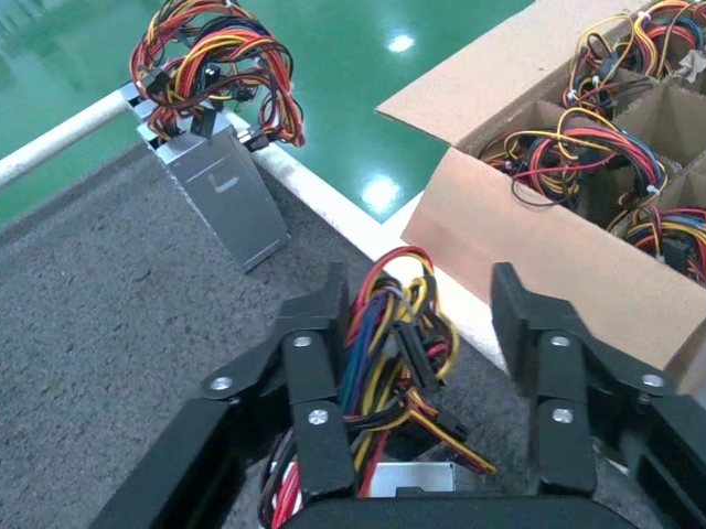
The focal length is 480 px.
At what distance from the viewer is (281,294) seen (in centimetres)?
50.5

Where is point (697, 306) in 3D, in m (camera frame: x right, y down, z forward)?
(0.219, 0.027, 0.287)

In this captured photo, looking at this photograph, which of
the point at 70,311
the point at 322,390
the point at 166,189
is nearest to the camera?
the point at 322,390

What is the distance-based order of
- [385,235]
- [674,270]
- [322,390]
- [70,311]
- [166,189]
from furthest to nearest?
1. [166,189]
2. [70,311]
3. [385,235]
4. [674,270]
5. [322,390]

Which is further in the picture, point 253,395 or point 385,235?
point 385,235

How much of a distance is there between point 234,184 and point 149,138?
0.082 metres

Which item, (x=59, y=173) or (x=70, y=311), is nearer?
(x=70, y=311)

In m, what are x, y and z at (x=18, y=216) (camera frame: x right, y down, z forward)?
(-0.468, -0.067, 0.708)

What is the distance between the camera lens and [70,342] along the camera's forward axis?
0.539 metres

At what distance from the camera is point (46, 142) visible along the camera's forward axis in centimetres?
66.9

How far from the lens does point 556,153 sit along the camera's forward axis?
0.394 metres

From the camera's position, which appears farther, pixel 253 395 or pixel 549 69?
pixel 549 69

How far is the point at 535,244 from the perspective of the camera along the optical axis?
1.199 ft

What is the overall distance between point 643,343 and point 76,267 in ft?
2.026

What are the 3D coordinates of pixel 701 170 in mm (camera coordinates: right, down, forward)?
(287, -78, 372)

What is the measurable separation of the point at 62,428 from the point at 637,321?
510 millimetres

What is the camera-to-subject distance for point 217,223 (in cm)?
47.6

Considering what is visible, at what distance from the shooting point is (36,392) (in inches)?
20.02

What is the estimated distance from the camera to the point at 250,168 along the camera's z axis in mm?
458

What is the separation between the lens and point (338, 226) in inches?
16.89

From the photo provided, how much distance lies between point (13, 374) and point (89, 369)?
0.093 meters

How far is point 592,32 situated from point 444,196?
241 mm

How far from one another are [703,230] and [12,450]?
609 mm
